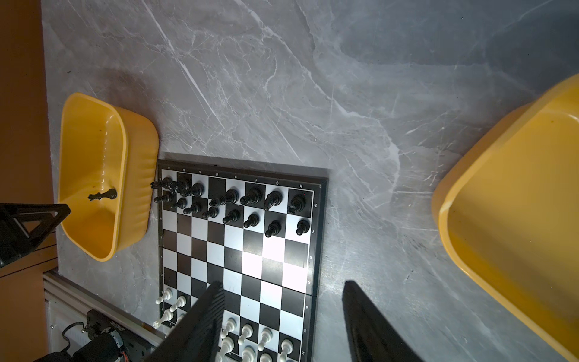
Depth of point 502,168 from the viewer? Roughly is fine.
19 centimetres.
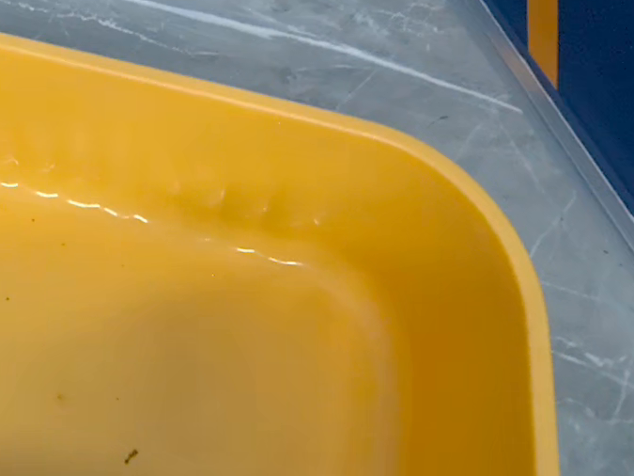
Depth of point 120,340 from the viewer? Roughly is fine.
21 centimetres.
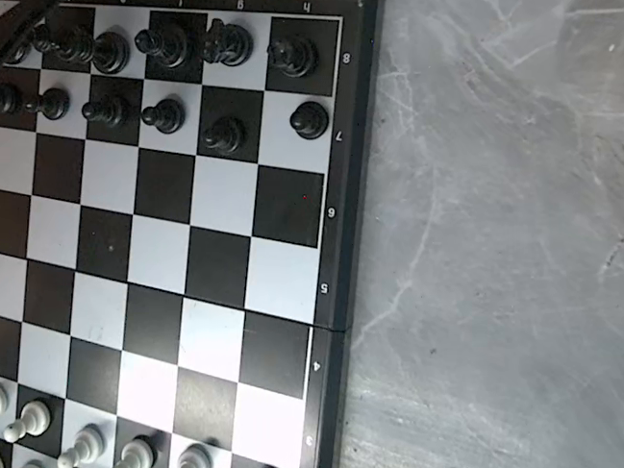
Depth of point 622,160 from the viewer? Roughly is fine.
27 centimetres.
